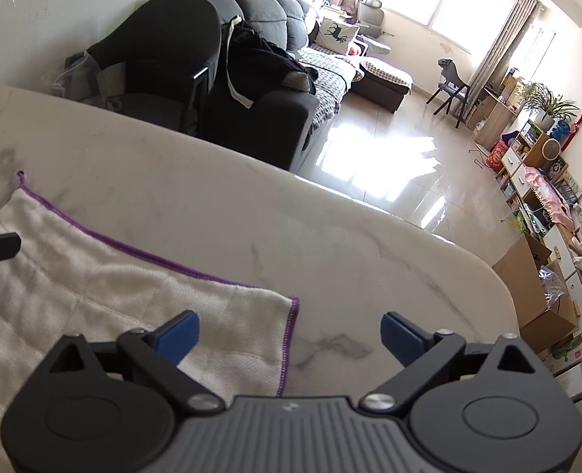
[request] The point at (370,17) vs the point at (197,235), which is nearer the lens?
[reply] The point at (197,235)
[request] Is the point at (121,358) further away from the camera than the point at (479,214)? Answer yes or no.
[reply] No
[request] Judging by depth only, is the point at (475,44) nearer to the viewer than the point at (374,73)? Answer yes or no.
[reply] No
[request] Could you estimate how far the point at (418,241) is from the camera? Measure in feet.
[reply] 1.0 ft
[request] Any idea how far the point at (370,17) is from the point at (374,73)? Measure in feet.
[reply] 5.8 ft
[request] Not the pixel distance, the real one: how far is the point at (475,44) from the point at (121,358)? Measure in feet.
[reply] 16.3 ft
